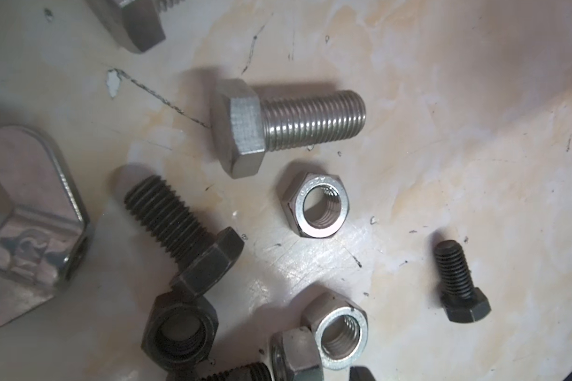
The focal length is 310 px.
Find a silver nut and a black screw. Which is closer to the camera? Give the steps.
Silver nut: pixel (315, 221), depth ≈ 11.7 cm
Black screw: pixel (205, 255), depth ≈ 8.5 cm
Comparison: 8.5 < 11.7
Closer to the camera: black screw
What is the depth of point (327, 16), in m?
0.110
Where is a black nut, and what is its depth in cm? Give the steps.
Pixel: (181, 329)
Edges: (146, 323), (213, 341)
Size in pixels = sqrt((213 - 146)^2 + (341 - 323)^2) = 69 px
Real size ≈ 2.0 cm
Distance = focal length * real size / size in pixels = 310 * 2.0 / 69 = 9.0 cm
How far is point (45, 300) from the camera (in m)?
0.086
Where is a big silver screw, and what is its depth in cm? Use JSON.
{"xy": [256, 125], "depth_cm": 8.3}
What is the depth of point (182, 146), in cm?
9.8
